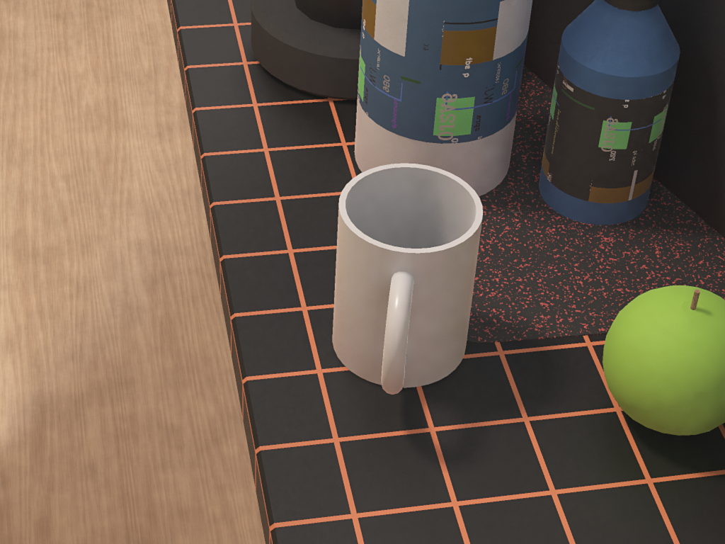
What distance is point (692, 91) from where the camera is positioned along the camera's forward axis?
31.15 inches

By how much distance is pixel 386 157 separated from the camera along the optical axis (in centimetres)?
80.8

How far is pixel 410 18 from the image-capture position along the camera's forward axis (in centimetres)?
74.6

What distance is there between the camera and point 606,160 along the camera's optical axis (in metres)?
0.78

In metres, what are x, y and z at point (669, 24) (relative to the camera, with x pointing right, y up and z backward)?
(0.162, 0.131, -0.791)

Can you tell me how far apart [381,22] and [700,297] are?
0.22 meters

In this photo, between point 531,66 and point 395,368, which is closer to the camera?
point 395,368

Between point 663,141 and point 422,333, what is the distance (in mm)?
221

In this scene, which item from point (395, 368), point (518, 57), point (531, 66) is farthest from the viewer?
point (531, 66)

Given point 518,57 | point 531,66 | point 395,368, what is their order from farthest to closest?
point 531,66 → point 518,57 → point 395,368

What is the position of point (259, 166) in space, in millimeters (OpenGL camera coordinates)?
(-57, 59, -835)

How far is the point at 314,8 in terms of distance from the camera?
0.88m

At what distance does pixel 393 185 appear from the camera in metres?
0.71

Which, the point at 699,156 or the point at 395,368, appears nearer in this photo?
the point at 395,368

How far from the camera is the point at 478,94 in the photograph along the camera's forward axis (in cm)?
77.4

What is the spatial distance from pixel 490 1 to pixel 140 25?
74.69 inches

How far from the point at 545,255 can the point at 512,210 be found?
39mm

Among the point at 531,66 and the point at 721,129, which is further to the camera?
the point at 531,66

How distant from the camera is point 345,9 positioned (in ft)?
2.86

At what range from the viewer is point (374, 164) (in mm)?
818

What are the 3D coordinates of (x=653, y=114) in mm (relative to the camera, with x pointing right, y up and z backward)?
(149, 81, -768)

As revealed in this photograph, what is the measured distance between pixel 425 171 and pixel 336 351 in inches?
3.83

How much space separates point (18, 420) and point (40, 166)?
0.52 m
